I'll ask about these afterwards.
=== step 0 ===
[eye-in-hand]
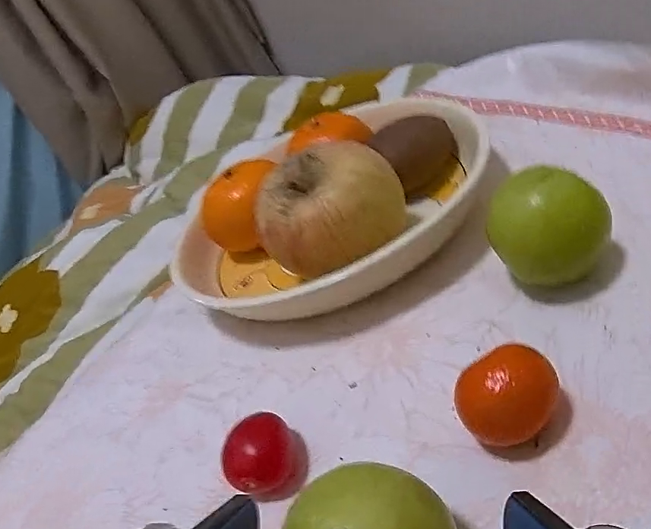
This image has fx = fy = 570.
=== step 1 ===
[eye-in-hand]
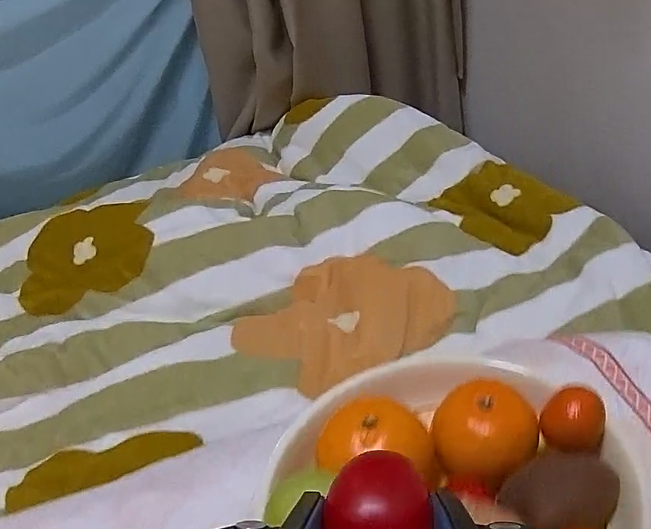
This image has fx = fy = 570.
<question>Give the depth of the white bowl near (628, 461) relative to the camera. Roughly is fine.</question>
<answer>The camera is 0.25 m from the white bowl near (628, 461).</answer>
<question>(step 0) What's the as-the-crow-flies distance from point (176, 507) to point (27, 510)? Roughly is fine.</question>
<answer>0.12 m</answer>
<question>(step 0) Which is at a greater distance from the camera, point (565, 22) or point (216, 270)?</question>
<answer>Point (565, 22), I'd say.</answer>
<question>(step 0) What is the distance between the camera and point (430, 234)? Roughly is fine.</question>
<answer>It's 0.25 m away.</answer>
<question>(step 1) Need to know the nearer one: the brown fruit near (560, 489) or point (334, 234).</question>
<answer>It looks like the brown fruit near (560, 489) is nearer.</answer>
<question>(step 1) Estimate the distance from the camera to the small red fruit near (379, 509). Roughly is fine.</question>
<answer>The depth is 0.13 m.</answer>
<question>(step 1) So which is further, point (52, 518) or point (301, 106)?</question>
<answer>Point (301, 106), it's more distant.</answer>
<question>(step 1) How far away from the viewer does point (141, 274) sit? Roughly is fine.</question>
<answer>The depth is 0.81 m.</answer>
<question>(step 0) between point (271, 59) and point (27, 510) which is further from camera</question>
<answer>Point (271, 59) is the more distant one.</answer>
